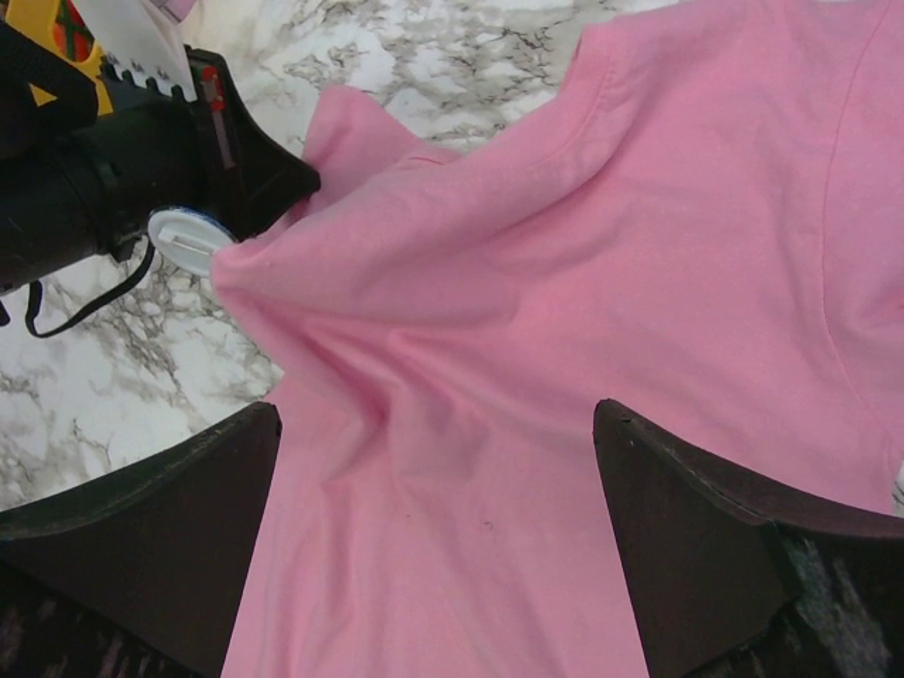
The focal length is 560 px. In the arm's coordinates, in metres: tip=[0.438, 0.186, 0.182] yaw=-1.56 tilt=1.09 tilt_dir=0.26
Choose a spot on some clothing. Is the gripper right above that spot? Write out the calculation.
Clothing: pixel (673, 246)
Spot straight below the gripper: (575, 421)
Error right in the picture ≈ 0.055 m
Error up in the picture ≈ 0.085 m
Picture right, in the arm's axes = (cos(yaw), sin(yaw)) = (cos(-1.56), sin(-1.56)) = (0.011, -1.000)
Picture up, in the arm's axes = (-sin(yaw), cos(yaw)) = (1.000, 0.011)
Move = error right * picture right + error up * picture up = 0.055 * (0.011, -1.000) + 0.085 * (1.000, 0.011) = (0.086, -0.054) m
Goal = tip + move = (0.438, 0.186) + (0.086, -0.054) = (0.524, 0.132) m
Distance to move = sqrt(0.086^2 + (-0.054)^2) = 0.102 m
Lined up (within 0.02 m)? 0.102 >= 0.02, so no
